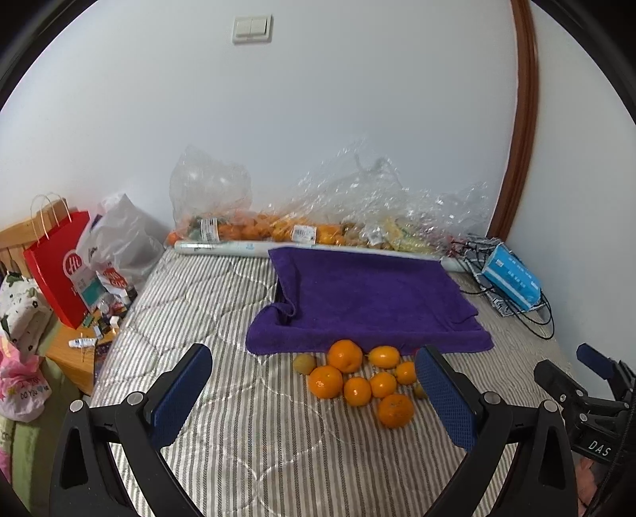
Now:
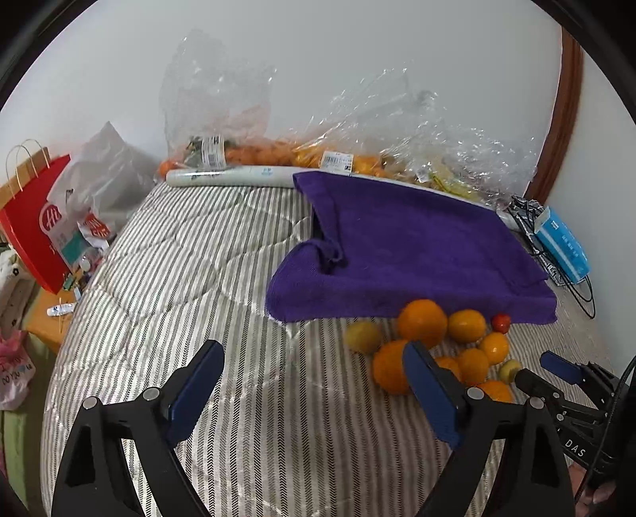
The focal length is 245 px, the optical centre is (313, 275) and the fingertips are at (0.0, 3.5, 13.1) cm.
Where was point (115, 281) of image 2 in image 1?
[144, 326]
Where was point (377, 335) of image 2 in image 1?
[313, 362]
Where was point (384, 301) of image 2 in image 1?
[323, 341]
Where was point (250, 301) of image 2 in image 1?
[236, 342]
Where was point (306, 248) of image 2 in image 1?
[270, 309]
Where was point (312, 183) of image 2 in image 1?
[280, 258]
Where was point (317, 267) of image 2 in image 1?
[276, 322]
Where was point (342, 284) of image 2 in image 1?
[294, 332]
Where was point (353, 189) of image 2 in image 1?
[313, 259]
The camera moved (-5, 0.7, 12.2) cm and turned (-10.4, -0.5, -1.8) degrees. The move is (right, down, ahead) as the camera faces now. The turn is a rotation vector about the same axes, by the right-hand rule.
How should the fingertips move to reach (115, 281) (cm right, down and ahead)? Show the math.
Match in image 1: (144, 326)
Lens distortion: too large to triangulate
Depth by eye: about 20.7 cm
Right of the camera: about -22.0 cm
Down from the camera: about 0.6 cm
Offset = (right, down, depth) - fingertips = (-22.0, 0.6, 20.7) - (0.0, 3.5, 13.1) = (-22.0, -2.9, 7.6) cm
Between the fingers? no
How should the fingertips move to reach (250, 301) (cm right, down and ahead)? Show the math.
Match in image 1: (236, 342)
Lens distortion: too large to triangulate
Depth by eye: about 21.4 cm
Right of the camera: about -5.7 cm
Down from the camera: about 2.3 cm
Offset = (right, down, depth) - fingertips = (-5.7, 2.3, 21.4) - (0.0, 3.5, 13.1) = (-5.7, -1.2, 8.3) cm
Between the fingers? no
